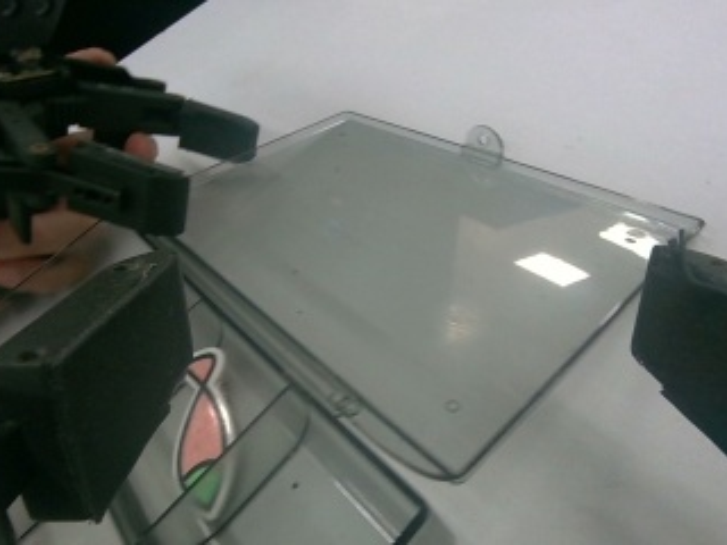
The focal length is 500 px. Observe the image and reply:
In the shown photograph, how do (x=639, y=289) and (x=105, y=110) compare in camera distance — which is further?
(x=105, y=110)

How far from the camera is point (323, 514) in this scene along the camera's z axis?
145 mm

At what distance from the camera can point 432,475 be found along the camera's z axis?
14.1cm

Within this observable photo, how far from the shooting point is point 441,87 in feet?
0.87

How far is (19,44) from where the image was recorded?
0.711ft

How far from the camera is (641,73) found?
0.711 ft

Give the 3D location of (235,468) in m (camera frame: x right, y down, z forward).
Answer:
(-0.042, 0.065, 0.163)

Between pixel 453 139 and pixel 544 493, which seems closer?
pixel 544 493

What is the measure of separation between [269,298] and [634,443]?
14.1 centimetres

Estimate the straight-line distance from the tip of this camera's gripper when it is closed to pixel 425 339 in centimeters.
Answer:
6.2

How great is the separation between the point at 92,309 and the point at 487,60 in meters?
0.25

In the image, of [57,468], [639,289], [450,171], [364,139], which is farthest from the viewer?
[364,139]

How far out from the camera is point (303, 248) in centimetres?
22.1

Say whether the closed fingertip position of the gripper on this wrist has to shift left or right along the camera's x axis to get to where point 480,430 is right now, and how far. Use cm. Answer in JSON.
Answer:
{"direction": "right", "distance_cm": 2.3}

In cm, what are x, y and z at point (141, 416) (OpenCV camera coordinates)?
(-3.4, 2.2, 7.7)

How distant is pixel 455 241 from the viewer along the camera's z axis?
7.61 inches

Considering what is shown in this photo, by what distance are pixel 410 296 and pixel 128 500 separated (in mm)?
120

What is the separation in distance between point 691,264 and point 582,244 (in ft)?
0.33

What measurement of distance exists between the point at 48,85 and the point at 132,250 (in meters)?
0.08

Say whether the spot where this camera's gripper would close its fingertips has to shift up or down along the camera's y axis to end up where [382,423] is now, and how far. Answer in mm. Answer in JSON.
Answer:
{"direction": "down", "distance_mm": 42}

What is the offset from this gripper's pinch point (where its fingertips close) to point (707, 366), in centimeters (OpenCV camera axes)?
(4.1, 0.8, -3.8)

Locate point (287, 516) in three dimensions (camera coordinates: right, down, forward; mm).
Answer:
(-23, 73, 148)

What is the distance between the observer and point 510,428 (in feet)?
0.47

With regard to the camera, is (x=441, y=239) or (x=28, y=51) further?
(x=28, y=51)

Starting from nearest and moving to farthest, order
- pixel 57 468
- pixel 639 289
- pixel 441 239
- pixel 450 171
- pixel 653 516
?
pixel 57 468 < pixel 653 516 < pixel 639 289 < pixel 441 239 < pixel 450 171

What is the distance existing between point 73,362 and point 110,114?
0.664 feet

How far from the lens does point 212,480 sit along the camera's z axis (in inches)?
6.36
